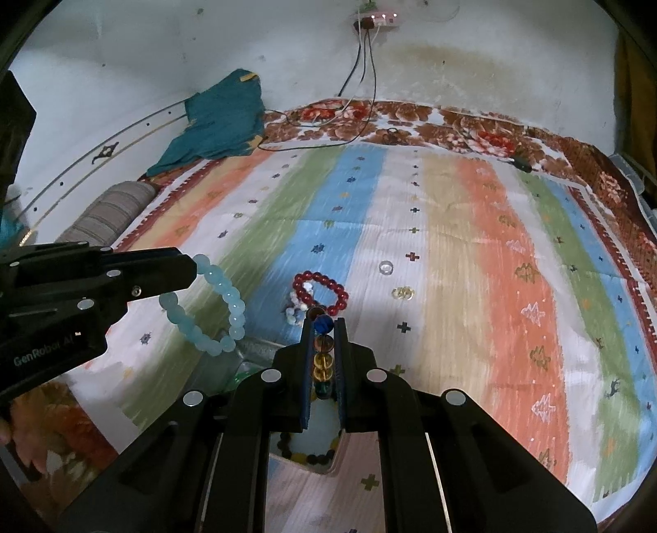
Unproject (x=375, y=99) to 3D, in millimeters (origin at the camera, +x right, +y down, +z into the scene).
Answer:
(193, -678, 841)

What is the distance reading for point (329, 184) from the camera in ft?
1.739

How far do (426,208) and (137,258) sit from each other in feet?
1.450

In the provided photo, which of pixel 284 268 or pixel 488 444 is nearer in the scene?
pixel 488 444

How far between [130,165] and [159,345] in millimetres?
943

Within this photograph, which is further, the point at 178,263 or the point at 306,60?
the point at 306,60

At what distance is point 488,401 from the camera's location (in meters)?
0.195

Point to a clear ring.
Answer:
[386, 267]

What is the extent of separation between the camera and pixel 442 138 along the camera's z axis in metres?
0.678

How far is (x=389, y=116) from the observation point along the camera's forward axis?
80.0cm

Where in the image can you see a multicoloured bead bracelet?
(322, 361)

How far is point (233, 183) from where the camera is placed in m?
0.597

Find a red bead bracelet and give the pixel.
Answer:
(325, 289)

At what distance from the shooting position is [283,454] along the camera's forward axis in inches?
7.34

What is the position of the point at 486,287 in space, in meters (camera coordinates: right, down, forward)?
(0.217, 0.026, 0.297)

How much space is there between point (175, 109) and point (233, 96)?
0.338 m

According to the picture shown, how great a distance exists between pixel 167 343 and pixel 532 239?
613 millimetres

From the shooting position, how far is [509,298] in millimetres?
279

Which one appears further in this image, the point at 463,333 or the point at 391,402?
the point at 463,333

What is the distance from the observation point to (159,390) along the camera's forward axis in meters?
0.227

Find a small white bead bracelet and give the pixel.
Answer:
(297, 306)
